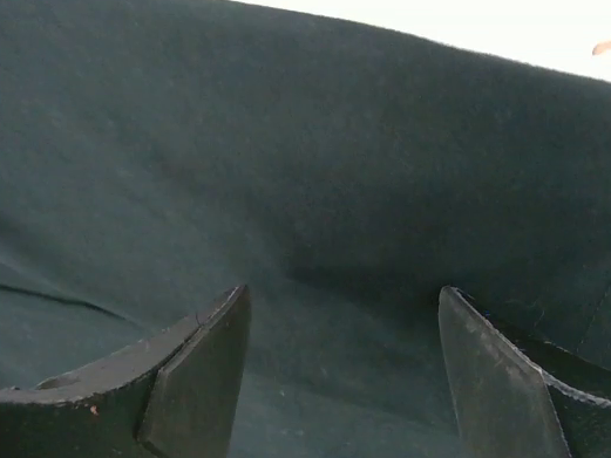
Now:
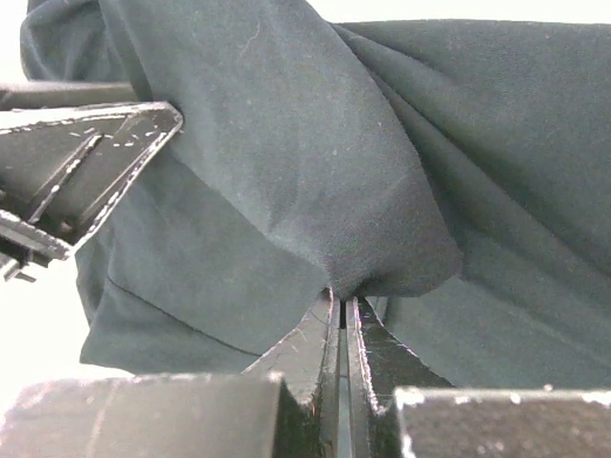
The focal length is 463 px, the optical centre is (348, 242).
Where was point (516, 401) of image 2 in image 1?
on the gripper
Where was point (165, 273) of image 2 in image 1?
out of view
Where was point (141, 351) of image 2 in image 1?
out of view
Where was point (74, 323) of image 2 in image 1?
out of view
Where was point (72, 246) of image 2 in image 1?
out of view
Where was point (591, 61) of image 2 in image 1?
out of view
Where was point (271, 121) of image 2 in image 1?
out of view
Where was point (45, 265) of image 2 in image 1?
out of view
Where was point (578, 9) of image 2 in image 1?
out of view
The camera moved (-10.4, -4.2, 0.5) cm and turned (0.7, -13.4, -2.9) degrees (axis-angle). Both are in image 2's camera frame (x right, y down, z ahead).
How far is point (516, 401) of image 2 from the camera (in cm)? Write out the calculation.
Match in image 1: it moves with the camera, so can't triangulate
Depth ≈ 3.3 cm
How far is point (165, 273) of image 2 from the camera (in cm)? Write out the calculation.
Match in image 1: out of view, so can't triangulate
Depth ≈ 31.4 cm
